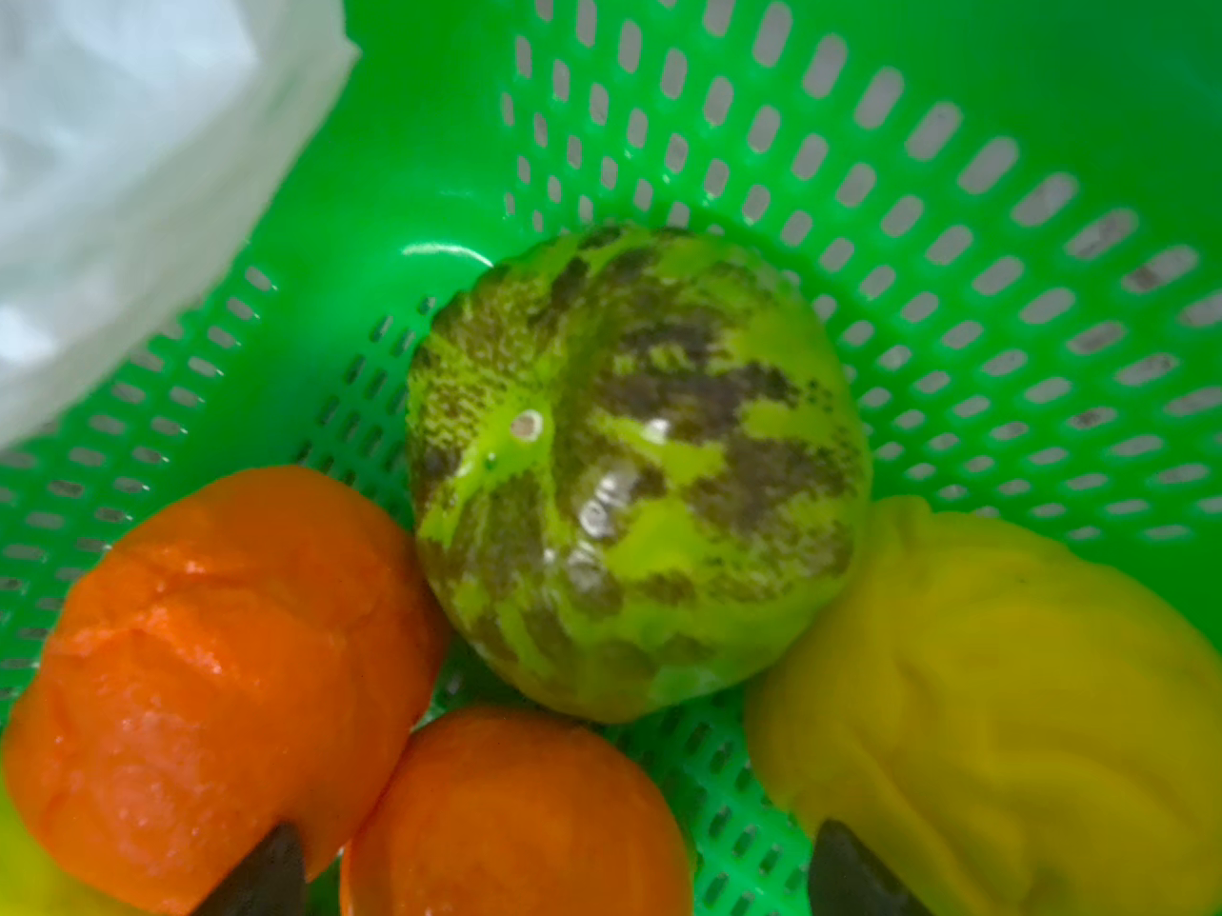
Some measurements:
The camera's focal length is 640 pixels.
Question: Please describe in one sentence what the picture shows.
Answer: The picture shows a perforated green plastic basket holding two orange round objects, a bumpy green object with dark patches and a wrinkled yellow object, with a white, plastic-like material at the upper left and two dark gripper tips at the bottom edge.

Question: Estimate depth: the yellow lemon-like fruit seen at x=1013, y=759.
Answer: 3.3 inches

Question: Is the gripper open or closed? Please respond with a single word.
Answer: Open

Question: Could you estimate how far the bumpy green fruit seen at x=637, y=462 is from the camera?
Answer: 3.2 inches

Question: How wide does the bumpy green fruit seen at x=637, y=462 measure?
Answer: 2.6 inches

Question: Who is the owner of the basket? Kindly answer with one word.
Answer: Unknown

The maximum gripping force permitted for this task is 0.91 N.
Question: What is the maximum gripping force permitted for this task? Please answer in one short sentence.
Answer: The maximum permitted gripping force is 0.91 N.

